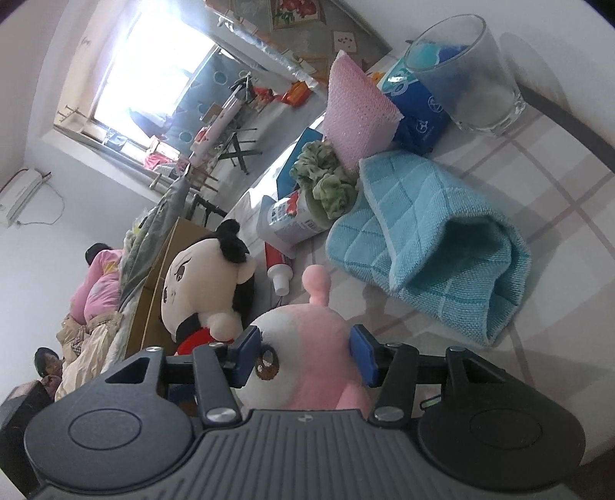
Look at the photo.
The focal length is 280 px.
point 251,247 camera depth (inches):
16.3
distance from camera to point 232,245 (inches):
11.5
which nearer point 513,243 or point 107,106:
point 513,243
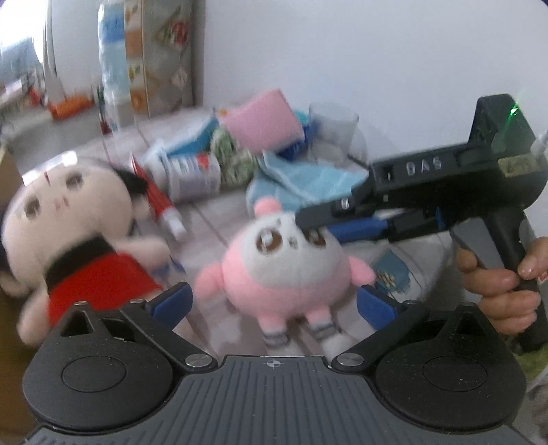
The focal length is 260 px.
point 206,36 camera depth (inches):
21.6
distance from camera to point 303,46 (inches):
14.5
which nearer point 483,225 or point 274,55:
point 483,225
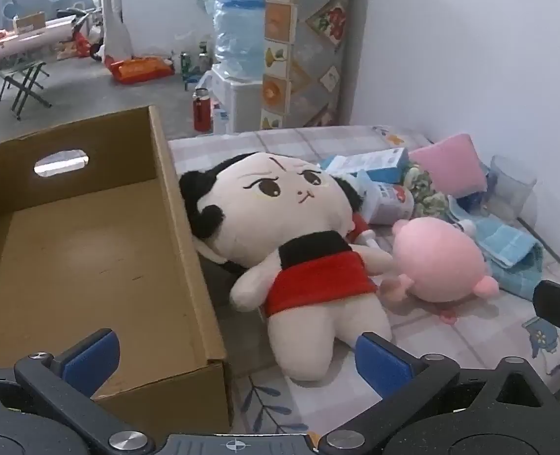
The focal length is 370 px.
point 379,434 camera depth (inches):
2.5
distance from camera to point 347,55 (inches):
33.8
which nearer point 95,53 or point 475,83:
point 475,83
